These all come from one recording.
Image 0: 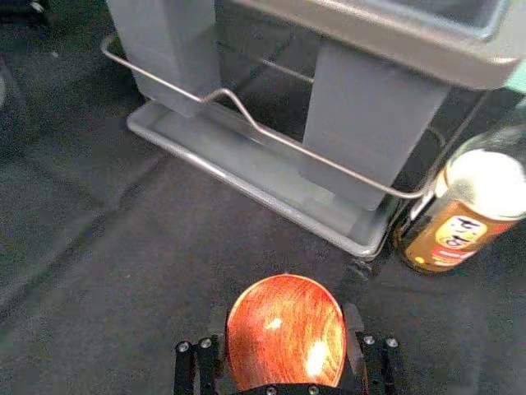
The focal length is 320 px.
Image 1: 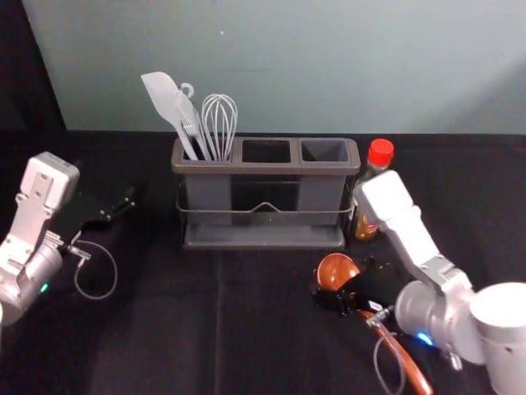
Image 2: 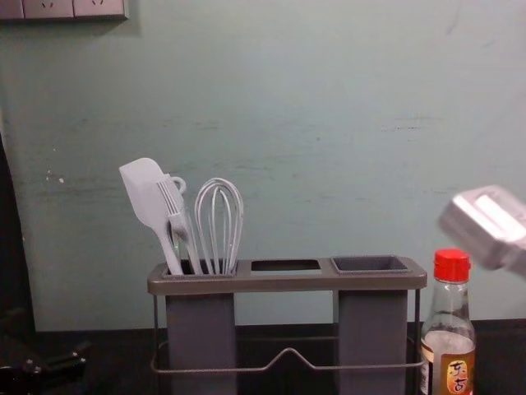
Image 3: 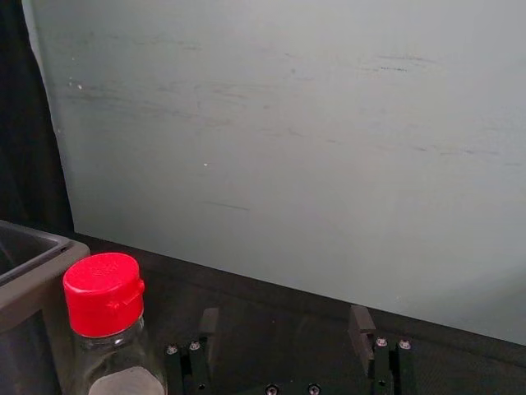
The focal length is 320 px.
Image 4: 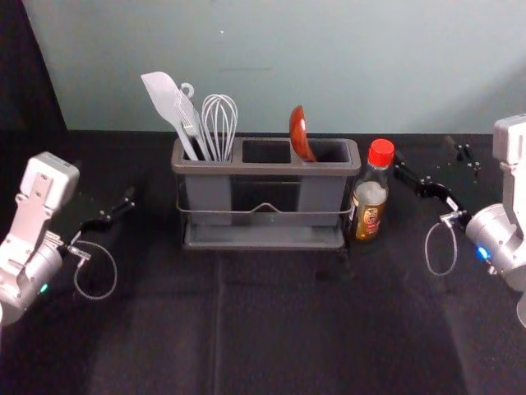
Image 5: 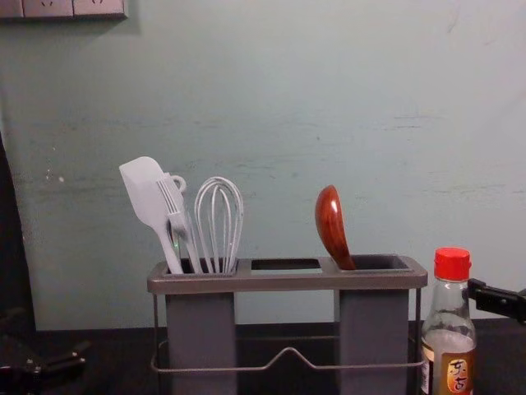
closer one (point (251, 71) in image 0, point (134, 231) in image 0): point (134, 231) in image 0
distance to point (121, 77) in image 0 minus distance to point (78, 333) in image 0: 13.5 centimeters
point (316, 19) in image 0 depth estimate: 12.8 centimeters
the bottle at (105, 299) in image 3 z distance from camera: 12.3 centimeters
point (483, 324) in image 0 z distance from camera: 21.7 centimeters
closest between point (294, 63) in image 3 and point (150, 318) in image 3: point (150, 318) in image 3
